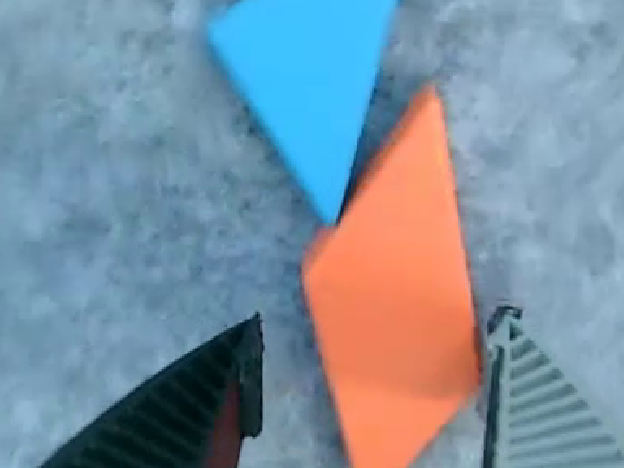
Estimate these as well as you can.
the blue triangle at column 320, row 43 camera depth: 0.099 metres.
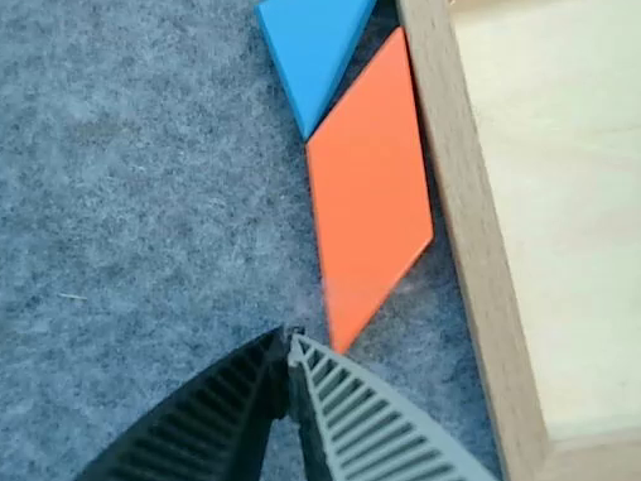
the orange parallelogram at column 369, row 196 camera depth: 0.124 metres.
